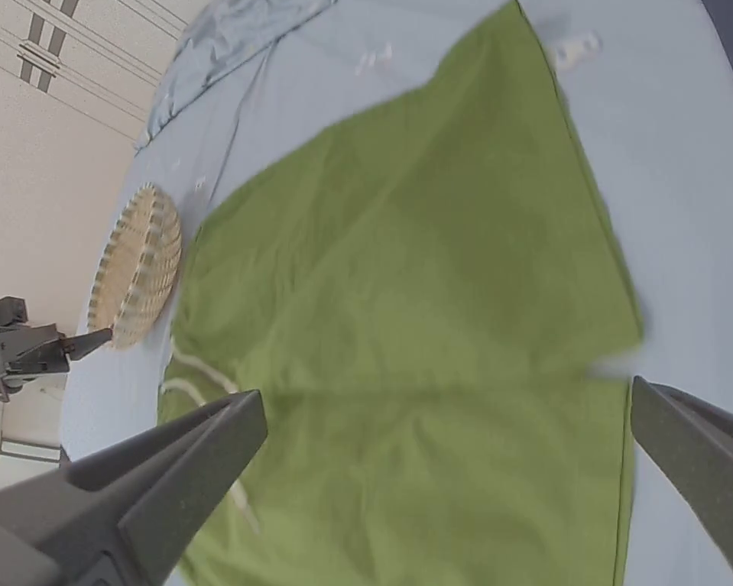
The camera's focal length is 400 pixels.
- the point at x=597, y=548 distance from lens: 160 millimetres
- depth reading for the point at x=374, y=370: 259 millimetres
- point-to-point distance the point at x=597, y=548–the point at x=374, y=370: 161 millimetres
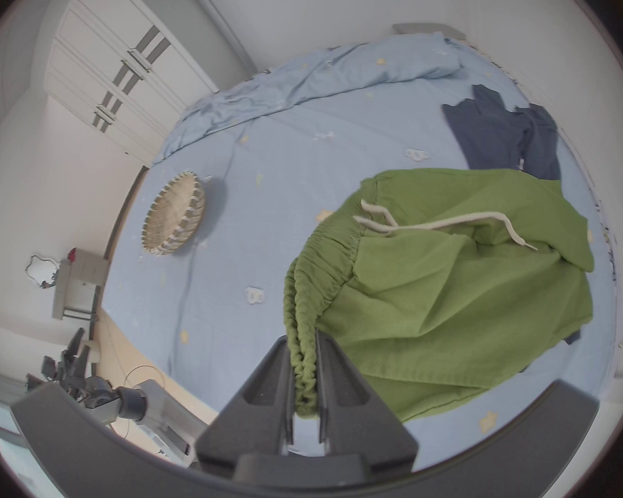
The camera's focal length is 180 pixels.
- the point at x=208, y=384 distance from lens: 301 millimetres
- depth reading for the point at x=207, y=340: 338 millimetres
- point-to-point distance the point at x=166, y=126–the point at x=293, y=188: 1686 millimetres
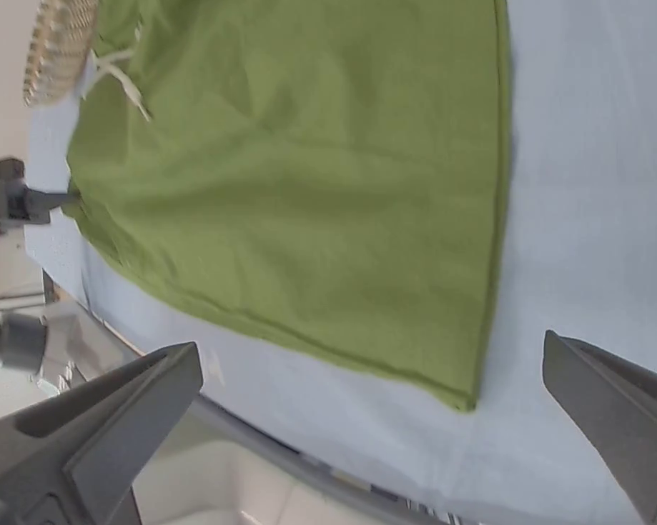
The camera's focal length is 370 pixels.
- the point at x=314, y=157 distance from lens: 180 millimetres
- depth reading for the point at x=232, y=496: 241 millimetres
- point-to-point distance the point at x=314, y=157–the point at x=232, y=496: 228 millimetres
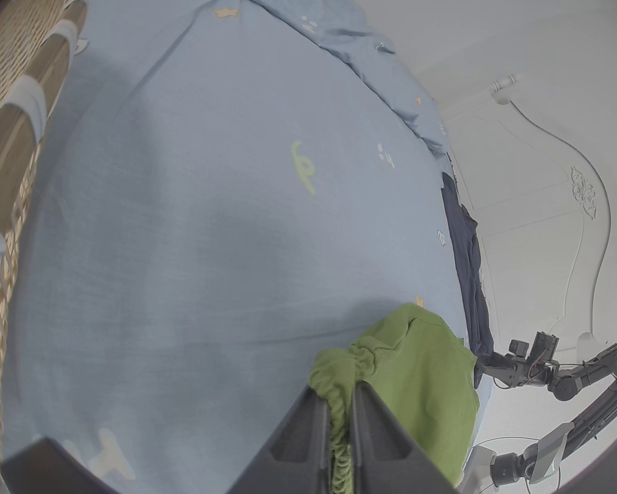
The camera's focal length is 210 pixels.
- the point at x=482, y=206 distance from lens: 762 millimetres
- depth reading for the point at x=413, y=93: 472 millimetres
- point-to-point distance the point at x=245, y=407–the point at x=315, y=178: 176 millimetres
